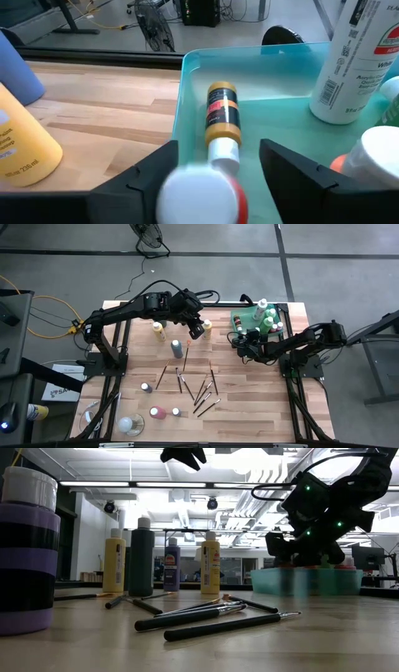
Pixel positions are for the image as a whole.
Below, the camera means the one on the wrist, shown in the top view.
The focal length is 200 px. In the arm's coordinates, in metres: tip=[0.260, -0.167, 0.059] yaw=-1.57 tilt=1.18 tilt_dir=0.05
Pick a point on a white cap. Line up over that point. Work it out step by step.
White cap: pixel (199, 198)
Spot straight below the gripper: (230, 206)
Error right in the picture ≈ -0.009 m
Error up in the picture ≈ -0.040 m, after correcting for the viewing angle (in raw pixels, the point is above the landing spot)
Picture right, in the arm's axes = (cos(yaw), sin(yaw)) = (cos(-1.57), sin(-1.57)) = (0.001, -1.000)
Picture up, in the arm's axes = (-sin(yaw), cos(yaw)) = (1.000, 0.001)
Move = error right * picture right + error up * picture up = -0.009 * (0.001, -1.000) + (-0.040) * (1.000, 0.001) = (-0.040, 0.009) m
New position = tip + move = (0.260, -0.167) + (-0.040, 0.009) = (0.220, -0.158) m
Distance to move = sqrt((-0.040)^2 + 0.009^2) = 0.041 m
Lined up already (within 0.02 m)? 0.041 >= 0.02, so no
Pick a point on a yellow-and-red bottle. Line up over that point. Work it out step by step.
Yellow-and-red bottle: pixel (222, 118)
Spot straight below the gripper: (230, 206)
Error right in the picture ≈ 0.001 m
Error up in the picture ≈ 0.066 m
Picture right, in the arm's axes = (cos(yaw), sin(yaw)) = (cos(-1.57), sin(-1.57)) = (0.001, -1.000)
Picture up, in the arm's axes = (-sin(yaw), cos(yaw)) = (1.000, 0.001)
Move = error right * picture right + error up * picture up = 0.001 * (0.001, -1.000) + 0.066 * (1.000, 0.001) = (0.066, -0.001) m
New position = tip + move = (0.260, -0.167) + (0.066, -0.001) = (0.326, -0.168) m
Distance to move = sqrt(0.066^2 + (-0.001)^2) = 0.066 m
Lined up already (within 0.02 m)? 0.066 >= 0.02, so no
